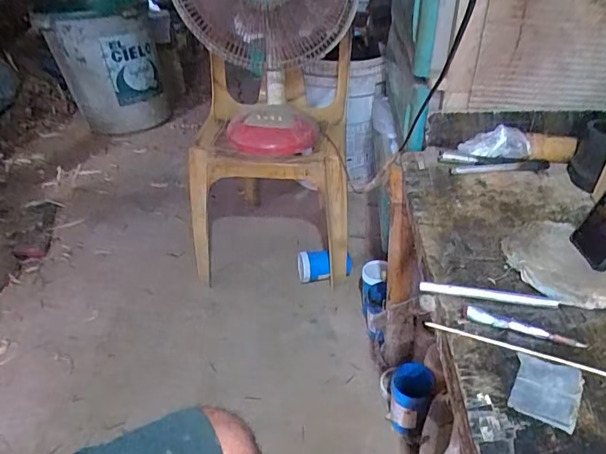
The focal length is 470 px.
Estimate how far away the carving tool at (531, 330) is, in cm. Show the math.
Opposite edges: (463, 308), (585, 348)
True span across the line of sight ~ 14.4 cm
Apparent span = sqrt((585 - 463)**2 + (348 - 308)**2) = 128 px
Distance from the camera = focal length * true span / apparent span = 470 * 14.4 / 128 = 52.9 cm
